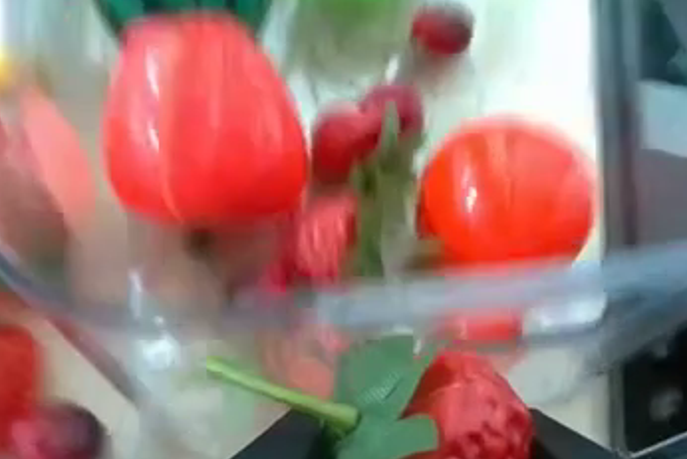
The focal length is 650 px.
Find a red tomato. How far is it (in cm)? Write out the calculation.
Location: (201, 124)
Opposite edges: (104, 127), (296, 114)
Apparent size = √((296 - 104)² + (127 - 114)²) = 192 px
True size ≈ 5.2 cm
Distance = focal length × true size / apparent size = 650 × 5.2 / 192 = 17.6 cm
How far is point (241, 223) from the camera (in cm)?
17.9
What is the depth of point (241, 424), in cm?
18.6
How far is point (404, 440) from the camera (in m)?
0.087
